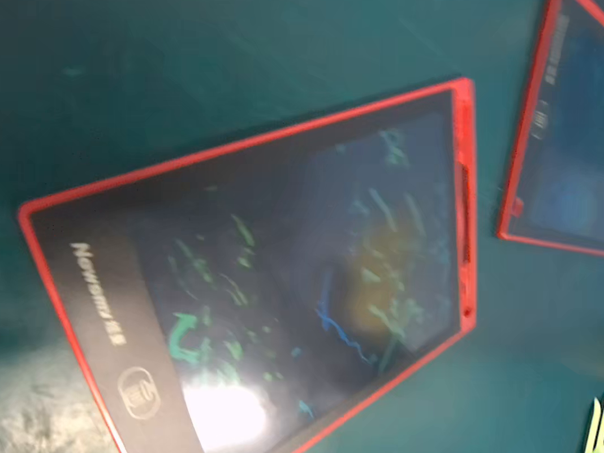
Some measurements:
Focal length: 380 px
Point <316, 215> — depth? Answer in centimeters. 17.4
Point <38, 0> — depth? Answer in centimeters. 10.8
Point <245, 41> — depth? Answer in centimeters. 14.6
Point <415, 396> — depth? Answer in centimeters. 23.8
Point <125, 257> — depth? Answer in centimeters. 12.7
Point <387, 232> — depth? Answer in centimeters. 20.2
